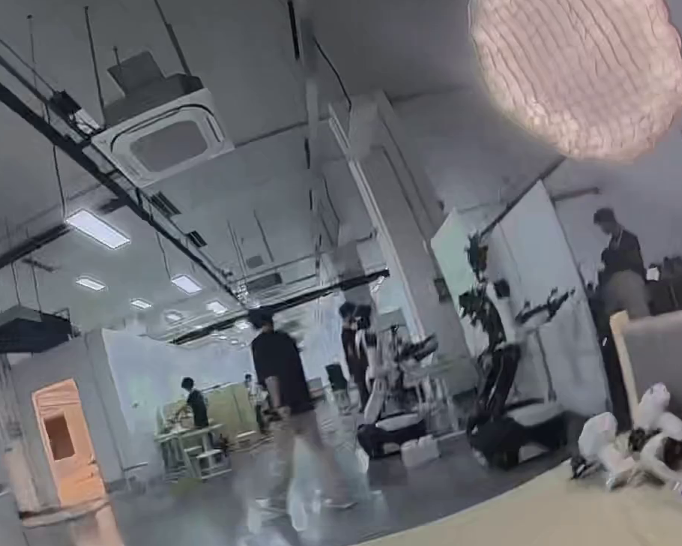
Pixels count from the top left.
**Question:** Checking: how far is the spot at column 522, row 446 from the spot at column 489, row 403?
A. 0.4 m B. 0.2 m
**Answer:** A

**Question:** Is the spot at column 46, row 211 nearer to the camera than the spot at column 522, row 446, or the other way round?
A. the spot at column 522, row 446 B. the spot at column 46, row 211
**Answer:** A

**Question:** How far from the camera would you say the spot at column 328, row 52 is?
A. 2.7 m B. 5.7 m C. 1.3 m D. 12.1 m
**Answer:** B

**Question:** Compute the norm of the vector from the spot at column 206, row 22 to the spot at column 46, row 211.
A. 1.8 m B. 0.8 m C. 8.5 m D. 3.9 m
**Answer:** D

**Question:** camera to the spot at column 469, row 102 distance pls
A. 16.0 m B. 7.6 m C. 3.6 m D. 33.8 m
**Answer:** B

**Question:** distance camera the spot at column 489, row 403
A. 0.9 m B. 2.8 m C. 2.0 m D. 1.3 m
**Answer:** B

